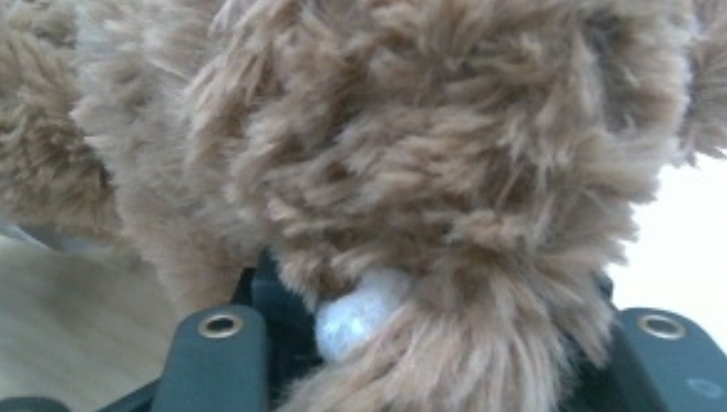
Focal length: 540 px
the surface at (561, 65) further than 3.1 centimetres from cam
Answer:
Yep.
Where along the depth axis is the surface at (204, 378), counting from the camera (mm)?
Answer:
60
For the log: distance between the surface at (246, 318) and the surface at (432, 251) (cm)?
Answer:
2.6
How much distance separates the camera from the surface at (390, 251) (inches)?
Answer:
2.8
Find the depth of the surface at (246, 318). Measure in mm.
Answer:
72
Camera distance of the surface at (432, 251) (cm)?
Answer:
6.9
